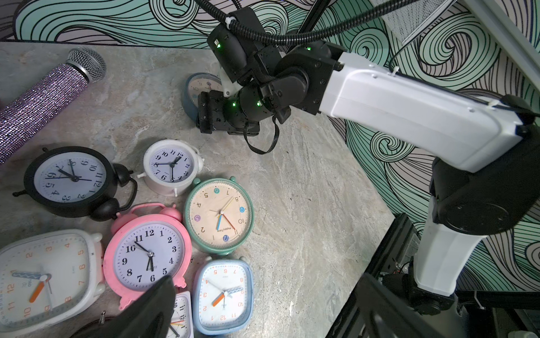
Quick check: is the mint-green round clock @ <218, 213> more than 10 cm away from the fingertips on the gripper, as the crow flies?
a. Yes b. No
a.
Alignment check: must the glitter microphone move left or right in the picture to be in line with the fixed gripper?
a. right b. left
a.
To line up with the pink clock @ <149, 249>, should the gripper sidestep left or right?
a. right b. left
b.
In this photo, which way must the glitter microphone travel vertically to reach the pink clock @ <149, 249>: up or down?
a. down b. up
a.
